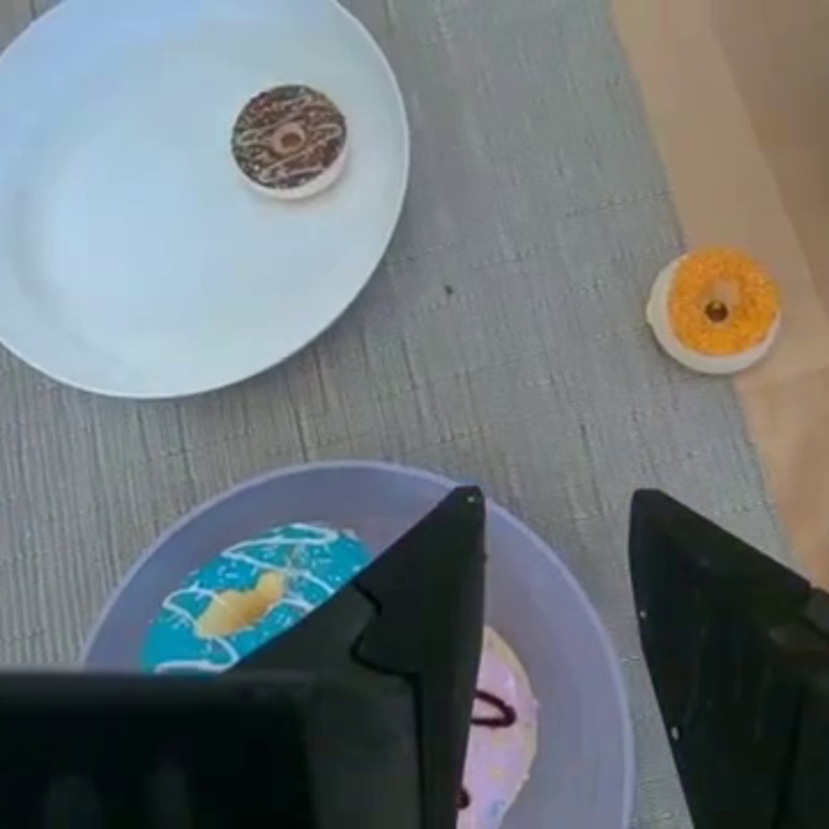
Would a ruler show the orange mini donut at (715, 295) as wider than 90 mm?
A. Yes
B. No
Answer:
B. No
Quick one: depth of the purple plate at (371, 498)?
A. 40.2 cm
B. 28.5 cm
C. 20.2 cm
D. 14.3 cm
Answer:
B. 28.5 cm
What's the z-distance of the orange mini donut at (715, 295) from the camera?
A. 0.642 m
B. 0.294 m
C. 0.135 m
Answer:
B. 0.294 m
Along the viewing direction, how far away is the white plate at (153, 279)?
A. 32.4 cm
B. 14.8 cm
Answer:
A. 32.4 cm
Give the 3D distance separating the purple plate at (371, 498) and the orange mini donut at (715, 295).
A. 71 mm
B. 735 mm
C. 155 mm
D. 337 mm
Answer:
C. 155 mm
